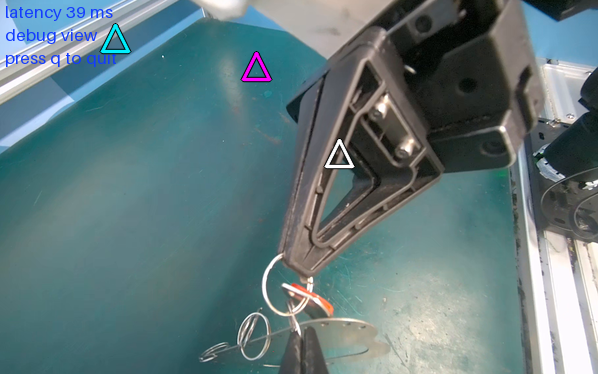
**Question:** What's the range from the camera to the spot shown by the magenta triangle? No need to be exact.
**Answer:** 0.49 m.

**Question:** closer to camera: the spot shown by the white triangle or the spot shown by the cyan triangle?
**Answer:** The spot shown by the white triangle.

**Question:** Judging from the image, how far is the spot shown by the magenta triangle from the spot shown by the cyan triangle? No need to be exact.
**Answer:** 0.27 m.

